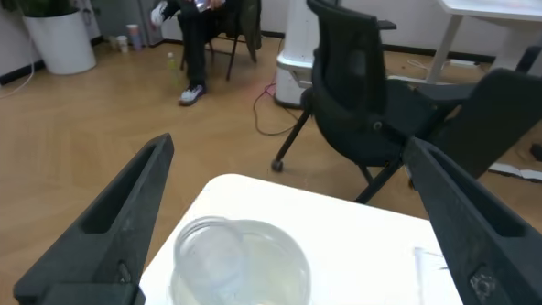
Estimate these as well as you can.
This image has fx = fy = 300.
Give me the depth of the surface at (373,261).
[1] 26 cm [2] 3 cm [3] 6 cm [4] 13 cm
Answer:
[1] 26 cm
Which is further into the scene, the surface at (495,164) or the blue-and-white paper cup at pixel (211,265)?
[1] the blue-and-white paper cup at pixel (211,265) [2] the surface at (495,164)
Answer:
[2] the surface at (495,164)
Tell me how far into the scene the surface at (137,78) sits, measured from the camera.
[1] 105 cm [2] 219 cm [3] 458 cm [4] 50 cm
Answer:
[2] 219 cm
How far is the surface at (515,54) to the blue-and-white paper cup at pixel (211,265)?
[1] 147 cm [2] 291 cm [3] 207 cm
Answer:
[1] 147 cm
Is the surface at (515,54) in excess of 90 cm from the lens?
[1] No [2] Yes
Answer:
[2] Yes
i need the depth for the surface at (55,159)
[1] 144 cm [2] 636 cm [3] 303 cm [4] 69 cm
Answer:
[1] 144 cm
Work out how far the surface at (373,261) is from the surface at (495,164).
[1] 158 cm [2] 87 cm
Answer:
[1] 158 cm
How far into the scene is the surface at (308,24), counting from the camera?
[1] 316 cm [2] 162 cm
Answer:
[2] 162 cm
